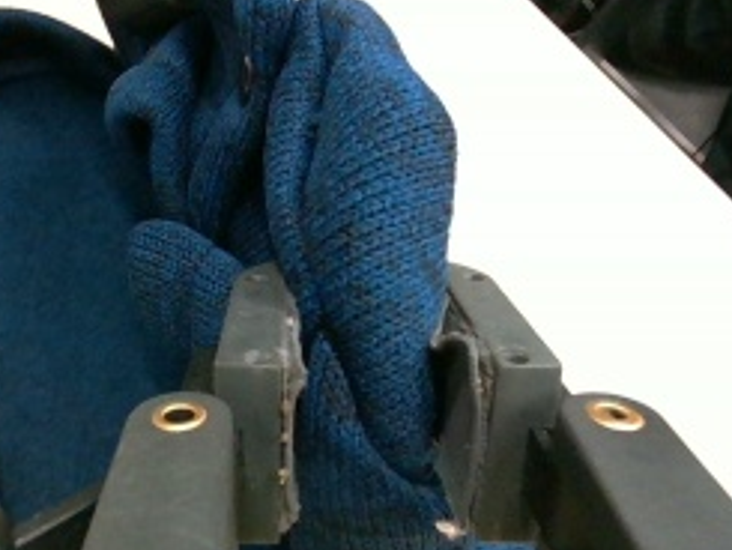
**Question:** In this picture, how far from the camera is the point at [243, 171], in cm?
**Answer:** 11.6 cm

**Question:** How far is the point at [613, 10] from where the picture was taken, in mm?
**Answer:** 1506 mm

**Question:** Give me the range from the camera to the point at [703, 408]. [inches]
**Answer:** 11.3 in

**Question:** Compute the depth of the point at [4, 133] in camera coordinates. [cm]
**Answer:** 18.9 cm

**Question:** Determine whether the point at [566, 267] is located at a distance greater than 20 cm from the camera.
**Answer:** Yes

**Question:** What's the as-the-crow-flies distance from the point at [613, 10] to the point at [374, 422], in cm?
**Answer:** 163.8 cm

